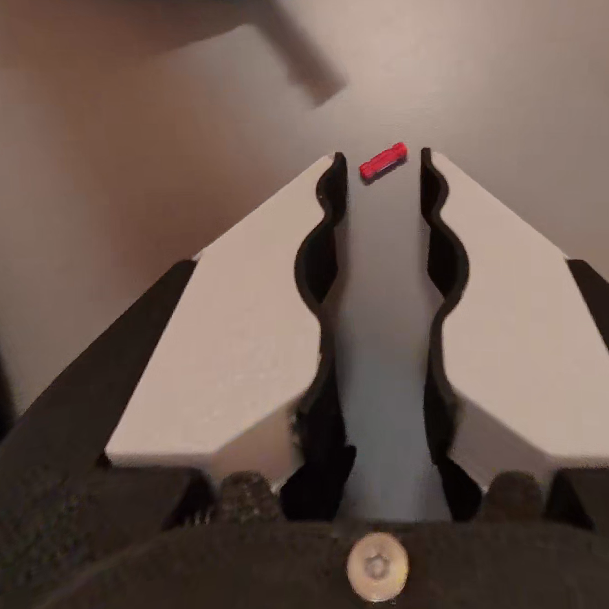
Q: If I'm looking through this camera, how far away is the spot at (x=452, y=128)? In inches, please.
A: Approximately 5.8 inches.
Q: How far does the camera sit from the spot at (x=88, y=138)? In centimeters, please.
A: Roughly 16.7 centimeters from the viewpoint.
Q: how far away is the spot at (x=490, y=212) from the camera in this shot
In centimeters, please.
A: It's roughly 10.0 centimeters from the lens.
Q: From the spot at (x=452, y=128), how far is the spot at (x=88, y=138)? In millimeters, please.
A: Best guess: 113 millimeters.
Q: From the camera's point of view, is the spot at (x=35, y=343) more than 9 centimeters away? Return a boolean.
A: True
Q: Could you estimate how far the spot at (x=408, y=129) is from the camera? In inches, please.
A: Roughly 5.9 inches from the viewpoint.
